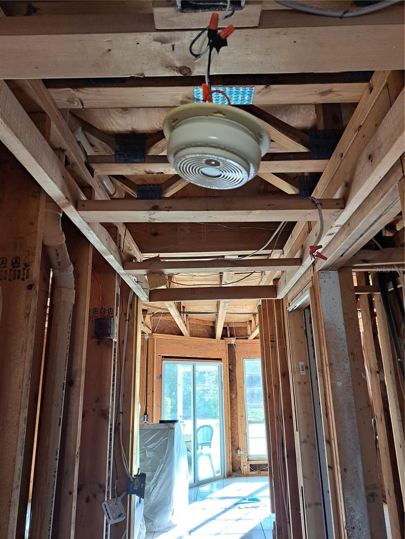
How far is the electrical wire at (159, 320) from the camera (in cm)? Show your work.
Endpoints: (159, 311), (156, 333)
Real size ~ 38.0 cm
Size in the image = sqrt((159 - 156)**2 + (333 - 311)**2) = 22 px
Focal length ~ 370 px
Depth = focal length * real size / size in the image = 370 * 38.0 / 22 = 639.1 cm
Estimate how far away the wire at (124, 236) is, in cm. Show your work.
Endpoints: (124, 224), (124, 251)
Real size ~ 14.2 cm
Size in the image = 251 - 224 = 27 px
Depth = focal length * real size / size in the image = 370 * 14.2 / 27 = 194.6 cm
